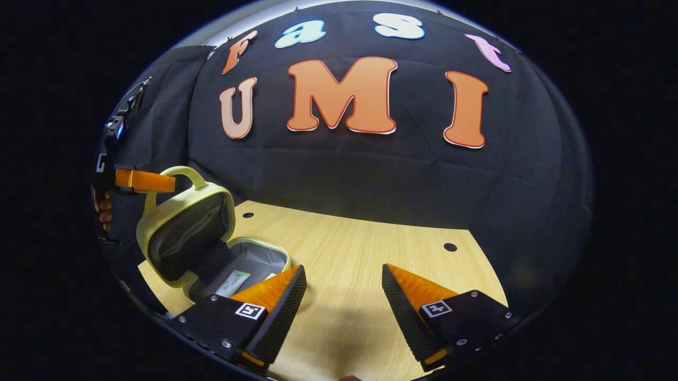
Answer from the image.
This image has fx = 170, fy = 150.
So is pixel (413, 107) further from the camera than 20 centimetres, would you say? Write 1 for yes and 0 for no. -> 1
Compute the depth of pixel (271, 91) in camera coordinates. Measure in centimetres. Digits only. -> 49.7
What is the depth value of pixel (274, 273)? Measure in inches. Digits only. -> 15.5
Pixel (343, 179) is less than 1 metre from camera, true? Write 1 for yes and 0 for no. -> 1
